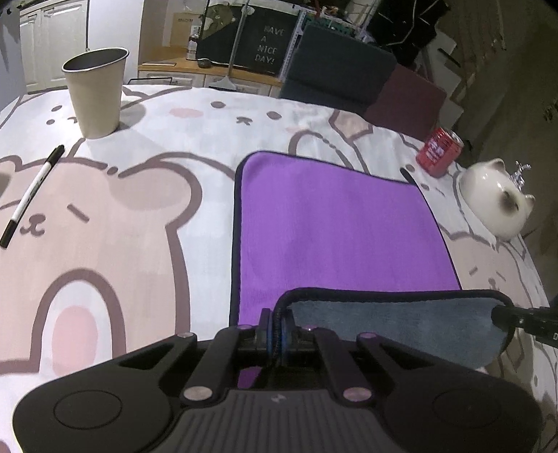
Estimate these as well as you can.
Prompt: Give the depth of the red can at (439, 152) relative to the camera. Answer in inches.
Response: 16.5

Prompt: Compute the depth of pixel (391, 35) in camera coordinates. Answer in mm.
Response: 1350

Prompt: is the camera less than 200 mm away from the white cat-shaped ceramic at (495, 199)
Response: No

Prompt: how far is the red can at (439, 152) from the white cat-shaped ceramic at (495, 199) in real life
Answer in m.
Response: 0.145

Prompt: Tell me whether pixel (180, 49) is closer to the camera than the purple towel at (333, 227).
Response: No

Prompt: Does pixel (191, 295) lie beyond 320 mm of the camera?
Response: No

